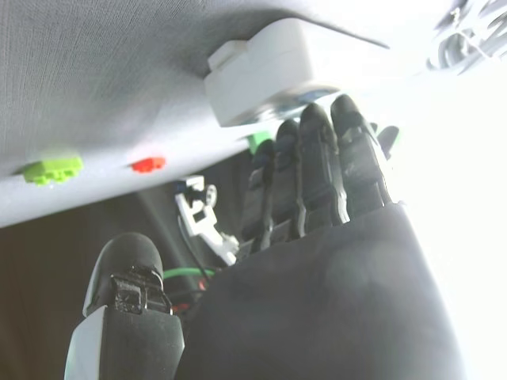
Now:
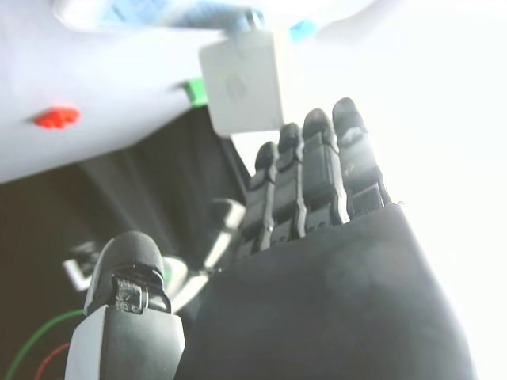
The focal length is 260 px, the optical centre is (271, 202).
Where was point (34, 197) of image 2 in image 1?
[94, 221]
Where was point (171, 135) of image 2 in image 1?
[217, 171]
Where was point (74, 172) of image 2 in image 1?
[130, 200]
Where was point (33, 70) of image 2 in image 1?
[154, 137]
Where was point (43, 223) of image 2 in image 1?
[98, 245]
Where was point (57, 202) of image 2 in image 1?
[112, 226]
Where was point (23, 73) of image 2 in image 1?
[146, 139]
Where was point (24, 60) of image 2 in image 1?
[153, 132]
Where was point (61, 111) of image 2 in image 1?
[152, 159]
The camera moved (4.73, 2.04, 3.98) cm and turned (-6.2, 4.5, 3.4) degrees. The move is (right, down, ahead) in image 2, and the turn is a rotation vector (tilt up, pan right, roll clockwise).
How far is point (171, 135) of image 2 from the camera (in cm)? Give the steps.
In image 1: (217, 171)
Lens distortion: small
Corrected for the turn = (217, 171) rotated by (6.2, -4.5, -3.4) degrees = (191, 145)
Disparity in x = 191 − 171 = 20 px
Pixels from centre = 191 − 271 = -80 px
Depth = (focal length × move right − pixels from centre × move ahead) / disparity = (260 × 4.73 − (-80) × 3.98) / 20 = (1229.8 − (-318.4)) / 20 = 1548.2 / 20 = 77.4 cm
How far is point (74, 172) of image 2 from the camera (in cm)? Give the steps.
In image 1: (130, 200)
Lens distortion: small
Corrected for the turn = (130, 200) rotated by (6.2, -4.5, -3.4) degrees = (101, 180)
Disparity in x = 101 − 74 = 27 px
Pixels from centre = 101 − 271 = -170 px
Depth = (focal length × move right − pixels from centre × move ahead) / disparity = (260 × 4.73 − (-170) × 3.98) / 27 = (1229.8 − (-676.6)) / 27 = 1906.4 / 27 = 70.6 cm
